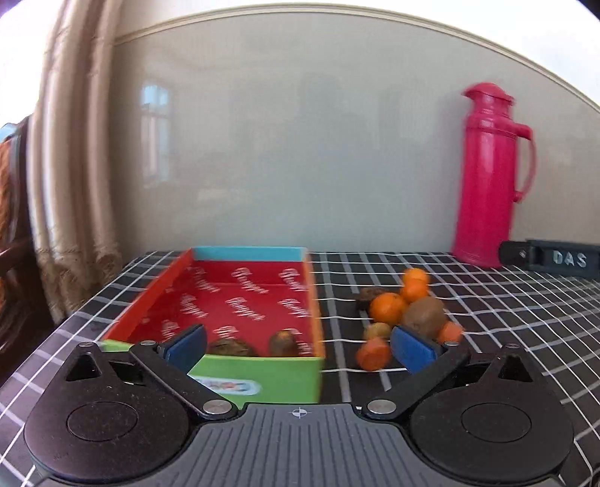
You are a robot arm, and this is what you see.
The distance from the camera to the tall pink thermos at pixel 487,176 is 44.6 centimetres.
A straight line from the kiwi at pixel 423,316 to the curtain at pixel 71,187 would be 66.9 centimetres long.
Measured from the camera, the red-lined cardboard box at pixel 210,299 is 36.3 centimetres away.
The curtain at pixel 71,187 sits 43.4 centimetres from the camera.
